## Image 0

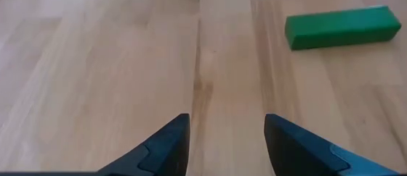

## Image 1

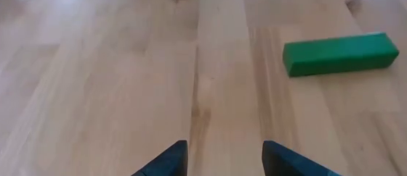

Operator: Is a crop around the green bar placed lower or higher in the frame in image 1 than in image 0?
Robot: lower
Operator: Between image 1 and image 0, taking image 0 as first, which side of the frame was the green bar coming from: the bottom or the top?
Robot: the top
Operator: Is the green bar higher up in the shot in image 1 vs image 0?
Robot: no
